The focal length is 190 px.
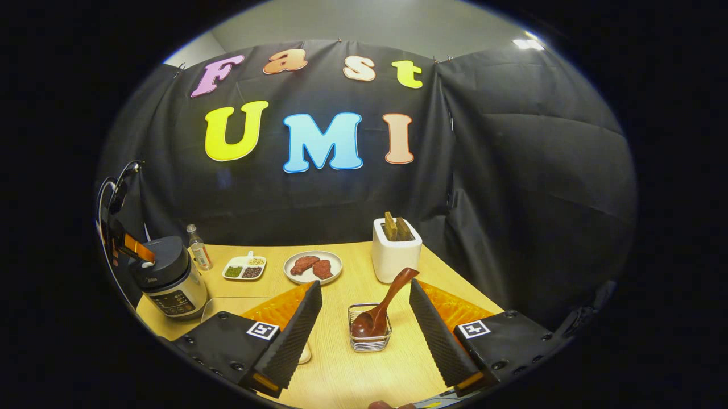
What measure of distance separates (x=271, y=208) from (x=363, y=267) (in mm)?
493

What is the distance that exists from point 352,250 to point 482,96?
114.1 cm

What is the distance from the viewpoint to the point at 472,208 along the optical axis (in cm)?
83.7

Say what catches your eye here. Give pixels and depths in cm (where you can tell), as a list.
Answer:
- table (342, 375)
- wooden spoon (383, 310): 27.6 cm

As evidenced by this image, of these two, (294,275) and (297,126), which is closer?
(294,275)

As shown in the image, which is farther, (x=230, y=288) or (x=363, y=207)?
(x=363, y=207)

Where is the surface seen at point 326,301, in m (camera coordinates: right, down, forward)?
(-0.103, 0.277, 0.414)

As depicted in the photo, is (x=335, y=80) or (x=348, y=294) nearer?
(x=348, y=294)

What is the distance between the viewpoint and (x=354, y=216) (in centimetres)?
87.2

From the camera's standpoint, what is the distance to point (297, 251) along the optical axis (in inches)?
26.99

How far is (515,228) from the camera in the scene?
59.7 cm

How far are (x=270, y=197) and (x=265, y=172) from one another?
0.131 m

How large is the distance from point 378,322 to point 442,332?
25.1 centimetres

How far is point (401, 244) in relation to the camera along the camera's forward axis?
0.462 meters

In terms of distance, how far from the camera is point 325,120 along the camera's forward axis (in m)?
0.729

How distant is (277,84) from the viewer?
59.2 cm

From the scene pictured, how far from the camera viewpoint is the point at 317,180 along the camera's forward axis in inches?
30.72

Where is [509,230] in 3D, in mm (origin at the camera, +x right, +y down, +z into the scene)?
(651, 113, 622)
